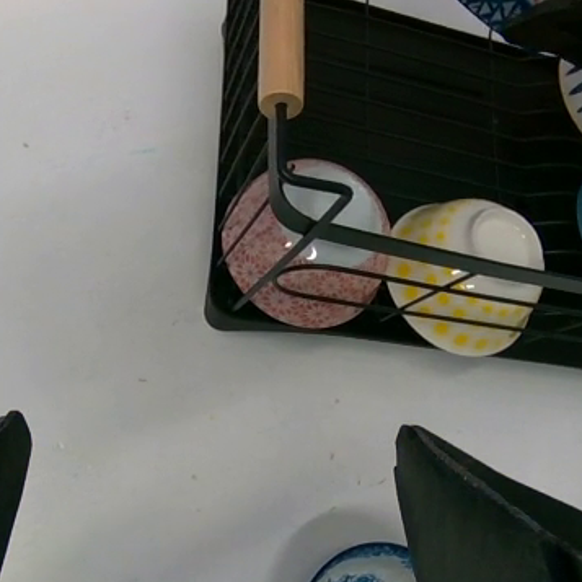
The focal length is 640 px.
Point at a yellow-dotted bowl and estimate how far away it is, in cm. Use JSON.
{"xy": [483, 229], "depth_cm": 42.2}
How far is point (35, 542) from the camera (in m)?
0.40
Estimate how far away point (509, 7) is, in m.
0.34
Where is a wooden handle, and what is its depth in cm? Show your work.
Pixel: (287, 49)
Edges: (260, 41), (304, 41)
Apparent span = 304 - 260 = 44 px
True span ≈ 1.8 cm
Depth = focal length × true span / apparent span = 640 × 1.8 / 44 = 26.2 cm
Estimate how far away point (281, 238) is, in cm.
38.8
